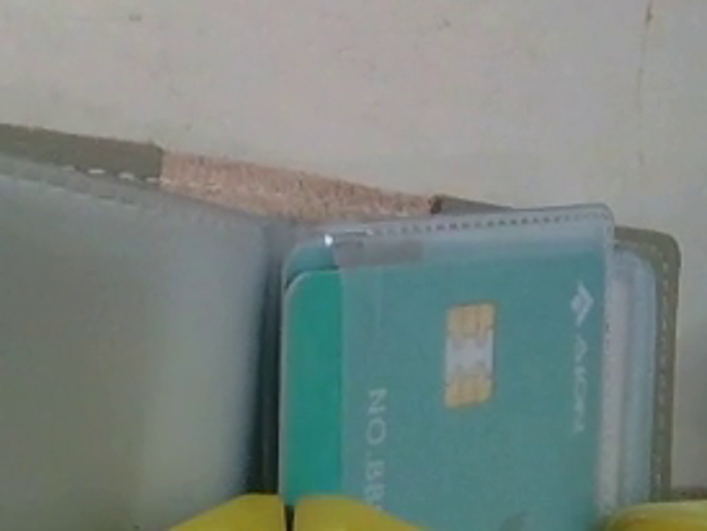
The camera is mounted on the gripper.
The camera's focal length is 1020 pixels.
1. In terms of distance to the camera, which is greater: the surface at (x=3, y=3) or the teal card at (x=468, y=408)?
teal card at (x=468, y=408)
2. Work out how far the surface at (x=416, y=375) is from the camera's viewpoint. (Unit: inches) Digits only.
4.3
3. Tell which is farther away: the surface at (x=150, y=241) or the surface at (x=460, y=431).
surface at (x=460, y=431)
